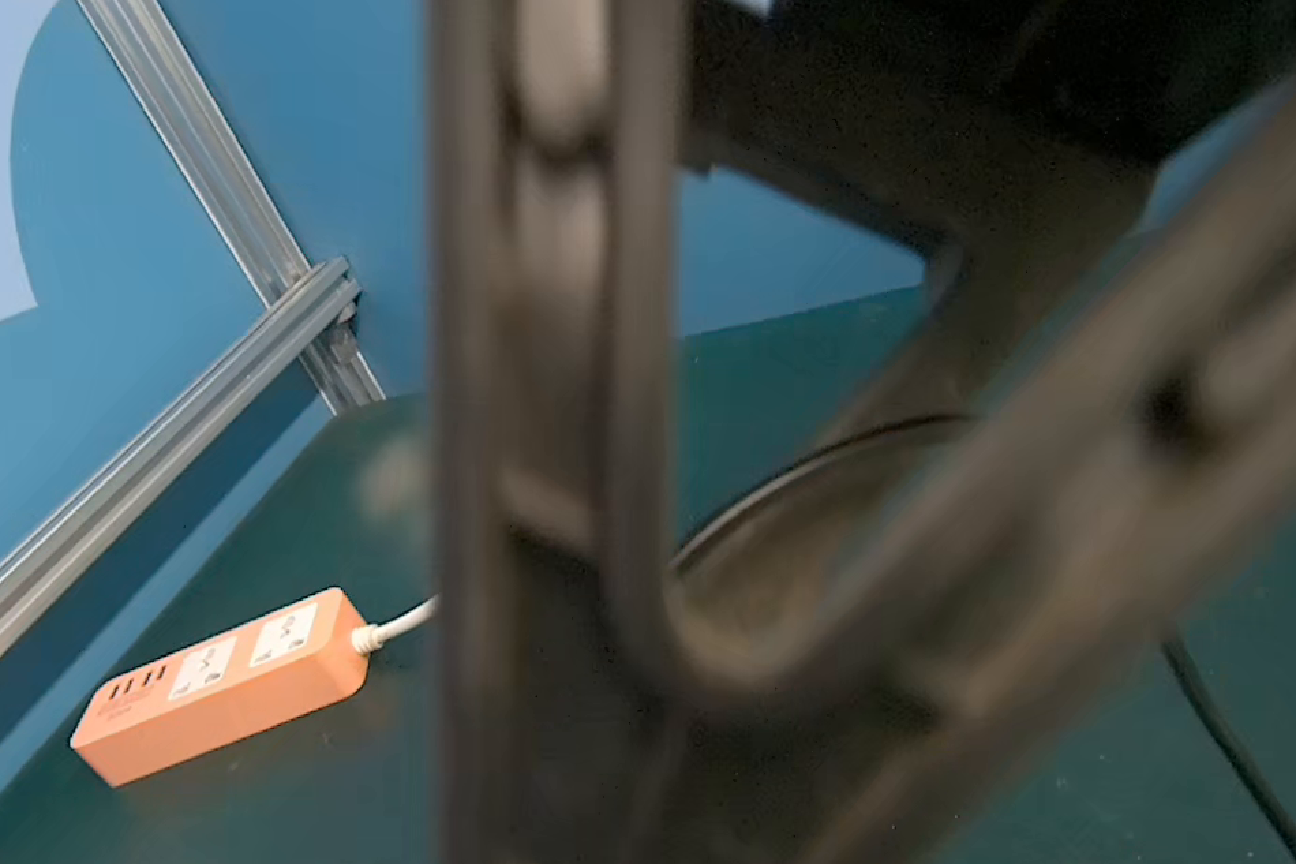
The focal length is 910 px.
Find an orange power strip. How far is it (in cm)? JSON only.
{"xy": [224, 689], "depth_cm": 43.0}
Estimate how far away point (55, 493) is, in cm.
57.0
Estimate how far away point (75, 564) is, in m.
0.534
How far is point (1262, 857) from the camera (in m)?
0.232
